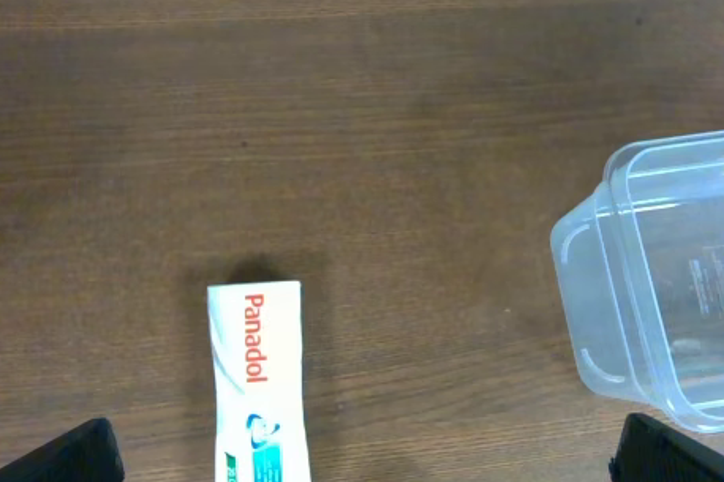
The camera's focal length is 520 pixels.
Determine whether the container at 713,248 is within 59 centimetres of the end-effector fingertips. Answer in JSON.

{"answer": true}

